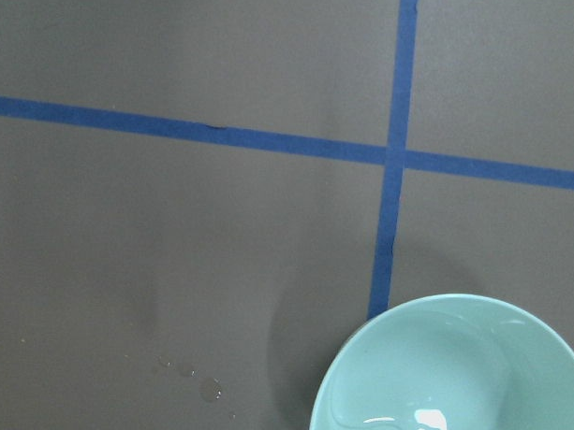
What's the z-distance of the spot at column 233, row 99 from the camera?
~225 mm

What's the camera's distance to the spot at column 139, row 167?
~222 mm

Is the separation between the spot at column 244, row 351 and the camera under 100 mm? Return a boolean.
false

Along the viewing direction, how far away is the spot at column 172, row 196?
~222 mm

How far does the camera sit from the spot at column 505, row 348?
~206 mm

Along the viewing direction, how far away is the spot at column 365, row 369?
~212 mm

